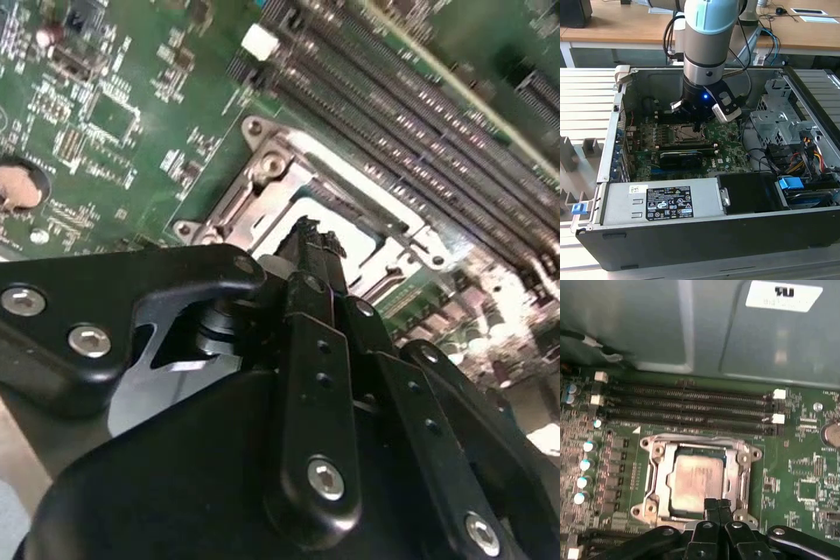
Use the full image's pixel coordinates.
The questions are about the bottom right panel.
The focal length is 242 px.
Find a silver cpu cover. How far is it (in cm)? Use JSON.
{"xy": [734, 475], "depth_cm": 19.3}
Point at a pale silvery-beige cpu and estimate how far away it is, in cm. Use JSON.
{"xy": [695, 481], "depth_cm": 19.0}
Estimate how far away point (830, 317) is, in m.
0.117
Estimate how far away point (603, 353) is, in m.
0.189
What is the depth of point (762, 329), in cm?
13.3
